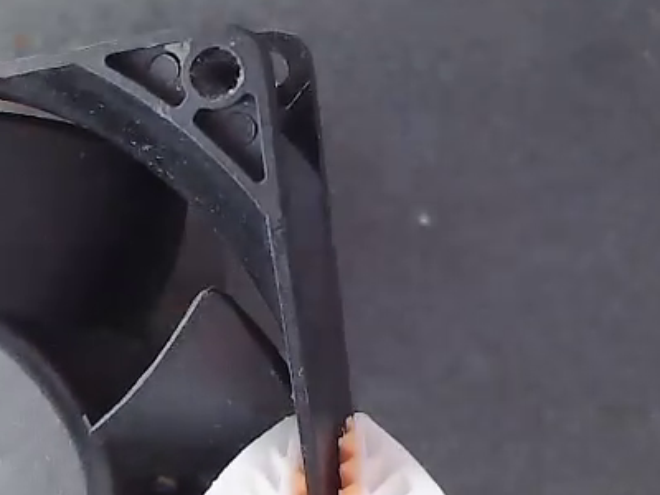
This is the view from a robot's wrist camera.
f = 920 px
The estimated depth of point (x=352, y=266) from the camera is 0.368 meters.
The distance between the lens and point (x=510, y=256) is 0.349 meters.
The direct distance between point (x=510, y=256) and point (x=357, y=20) works out to 0.120 meters.
Point (x=573, y=179) has a depth from the camera of 0.344 meters.
Point (x=570, y=367) lies at roughly 0.337 meters from the camera.
